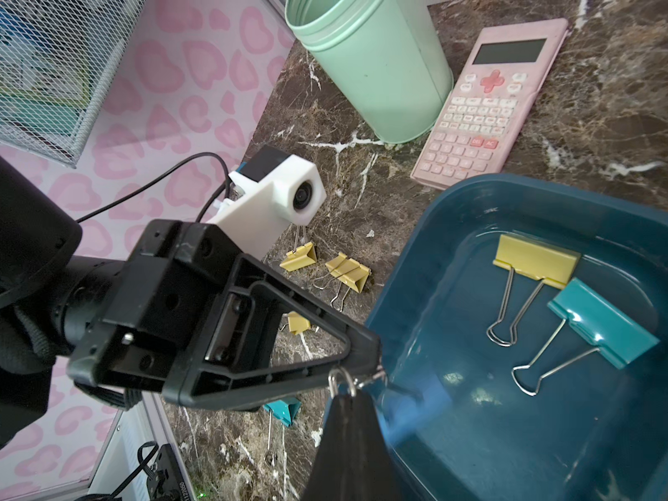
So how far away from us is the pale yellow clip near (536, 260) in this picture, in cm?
Roughly 20.8 centimeters.
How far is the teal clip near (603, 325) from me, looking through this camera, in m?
Roughly 0.174 meters.
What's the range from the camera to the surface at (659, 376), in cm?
Roughly 15.5 centimeters.
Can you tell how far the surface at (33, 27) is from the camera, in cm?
Roughly 33.5 centimeters.
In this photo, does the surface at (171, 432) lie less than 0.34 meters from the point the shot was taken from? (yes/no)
No.
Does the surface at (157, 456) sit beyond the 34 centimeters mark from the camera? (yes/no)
Yes.
